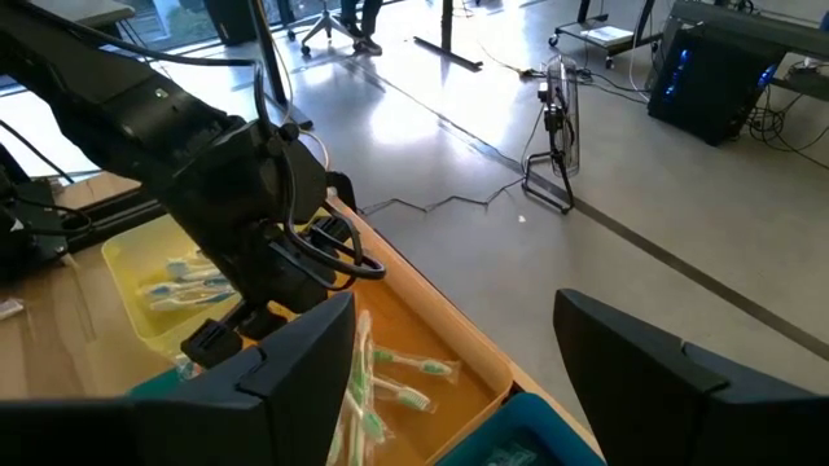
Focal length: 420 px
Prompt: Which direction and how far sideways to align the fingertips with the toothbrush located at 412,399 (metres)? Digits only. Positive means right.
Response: -0.021

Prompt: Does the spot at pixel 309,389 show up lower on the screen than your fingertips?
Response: yes

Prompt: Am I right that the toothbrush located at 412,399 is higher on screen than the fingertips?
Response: no

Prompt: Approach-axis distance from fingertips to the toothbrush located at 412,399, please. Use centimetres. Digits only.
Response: 23.2

